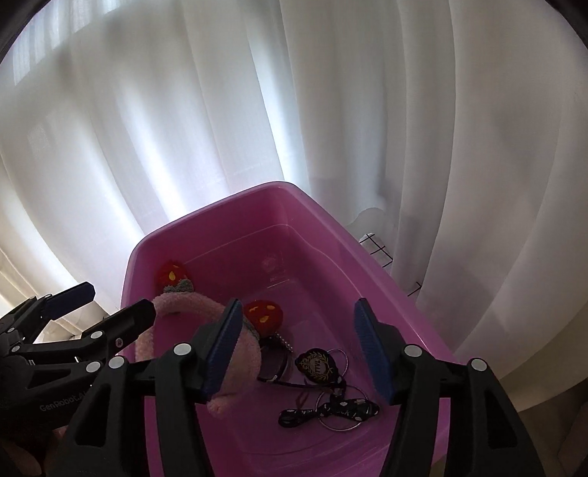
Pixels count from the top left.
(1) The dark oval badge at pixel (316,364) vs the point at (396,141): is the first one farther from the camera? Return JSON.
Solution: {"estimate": false}
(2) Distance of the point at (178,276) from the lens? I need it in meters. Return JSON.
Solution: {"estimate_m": 0.291}
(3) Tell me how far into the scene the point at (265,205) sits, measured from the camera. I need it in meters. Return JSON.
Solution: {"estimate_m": 0.334}
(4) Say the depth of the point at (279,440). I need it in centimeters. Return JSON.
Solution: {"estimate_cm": 21.8}
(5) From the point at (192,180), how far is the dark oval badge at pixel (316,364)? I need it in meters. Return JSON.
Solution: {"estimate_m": 0.324}
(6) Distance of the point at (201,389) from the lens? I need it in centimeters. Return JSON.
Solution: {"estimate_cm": 6.0}
